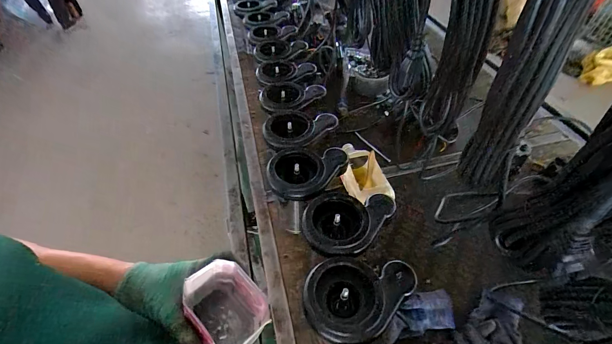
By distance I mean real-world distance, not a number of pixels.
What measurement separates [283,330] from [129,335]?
33.7 cm

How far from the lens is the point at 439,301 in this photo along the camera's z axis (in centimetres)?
58.1

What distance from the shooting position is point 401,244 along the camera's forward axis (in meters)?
0.679

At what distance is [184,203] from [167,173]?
31.8 centimetres

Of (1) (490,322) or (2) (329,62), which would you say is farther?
(2) (329,62)

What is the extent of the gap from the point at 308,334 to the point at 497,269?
1.363 feet

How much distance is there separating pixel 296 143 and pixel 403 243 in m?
0.330

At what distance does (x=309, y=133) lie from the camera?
0.679 m

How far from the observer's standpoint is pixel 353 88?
3.430ft

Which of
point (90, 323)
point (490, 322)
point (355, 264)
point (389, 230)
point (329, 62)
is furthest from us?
point (329, 62)

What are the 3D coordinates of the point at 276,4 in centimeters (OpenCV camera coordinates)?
(-11.9, -67.3, 120.9)

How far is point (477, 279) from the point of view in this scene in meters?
0.628

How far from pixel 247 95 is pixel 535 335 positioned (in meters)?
0.941

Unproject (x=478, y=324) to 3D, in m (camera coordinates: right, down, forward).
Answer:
(0.317, 0.280, 0.553)

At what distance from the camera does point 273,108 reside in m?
0.744

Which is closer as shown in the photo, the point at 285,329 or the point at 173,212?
the point at 285,329

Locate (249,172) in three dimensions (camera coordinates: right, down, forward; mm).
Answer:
(-159, 1, 847)

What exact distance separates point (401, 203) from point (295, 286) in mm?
339

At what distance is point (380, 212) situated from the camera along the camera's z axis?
53.5cm

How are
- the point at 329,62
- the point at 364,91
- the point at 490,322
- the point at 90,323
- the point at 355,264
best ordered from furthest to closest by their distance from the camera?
1. the point at 329,62
2. the point at 364,91
3. the point at 490,322
4. the point at 355,264
5. the point at 90,323

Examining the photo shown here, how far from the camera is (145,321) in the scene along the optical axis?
0.338m

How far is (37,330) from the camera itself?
0.215 meters

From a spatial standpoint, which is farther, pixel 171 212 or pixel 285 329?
pixel 171 212
